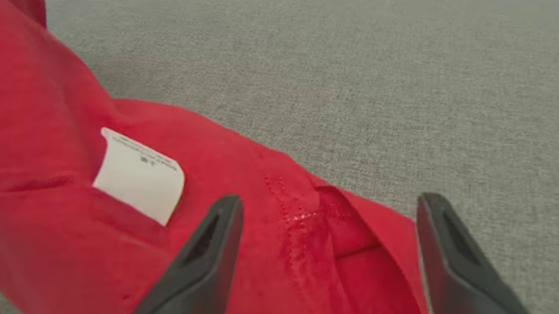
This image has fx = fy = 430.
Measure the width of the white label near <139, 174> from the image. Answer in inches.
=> My estimate is 1.0 in.
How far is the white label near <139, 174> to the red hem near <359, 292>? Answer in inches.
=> Roughly 3.1 in in a straight line.
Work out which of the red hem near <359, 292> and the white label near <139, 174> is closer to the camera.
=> The white label is in front.
